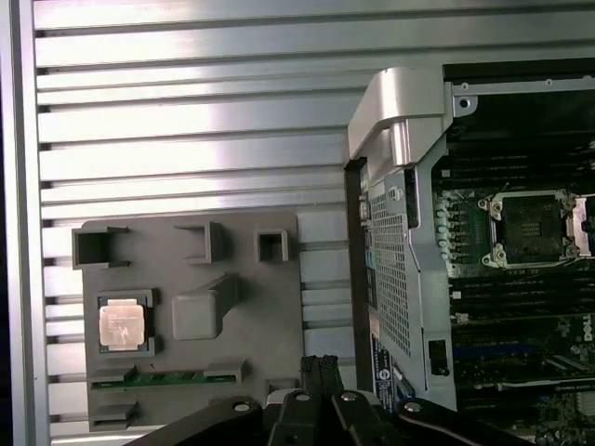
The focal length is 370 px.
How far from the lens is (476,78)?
211mm

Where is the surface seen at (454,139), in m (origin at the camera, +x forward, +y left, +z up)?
(0.355, -0.153, 0.086)

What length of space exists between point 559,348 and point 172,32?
19.87 inches

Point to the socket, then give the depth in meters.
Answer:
[531, 229], 0.359 meters

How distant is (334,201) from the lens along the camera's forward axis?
14.91 inches

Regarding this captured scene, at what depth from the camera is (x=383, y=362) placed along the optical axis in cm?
35.6

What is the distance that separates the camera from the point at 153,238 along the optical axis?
0.37 meters

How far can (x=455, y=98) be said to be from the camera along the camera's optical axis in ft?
0.70

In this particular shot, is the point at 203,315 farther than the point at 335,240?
No

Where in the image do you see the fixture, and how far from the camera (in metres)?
(271, 315), 0.369 metres

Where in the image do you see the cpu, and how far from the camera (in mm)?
(122, 325), 352 mm

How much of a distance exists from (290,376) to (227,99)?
28.9 cm

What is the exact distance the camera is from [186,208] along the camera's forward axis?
378mm

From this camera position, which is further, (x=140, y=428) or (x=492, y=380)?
(x=140, y=428)

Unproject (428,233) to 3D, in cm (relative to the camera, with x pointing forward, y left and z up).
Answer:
(22.3, -8.0, -0.3)

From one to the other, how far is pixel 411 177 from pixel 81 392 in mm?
379

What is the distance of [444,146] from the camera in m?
0.23

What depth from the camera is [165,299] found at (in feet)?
1.21

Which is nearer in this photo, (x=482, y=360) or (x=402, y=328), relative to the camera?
(x=402, y=328)

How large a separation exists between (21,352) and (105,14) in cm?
36.1
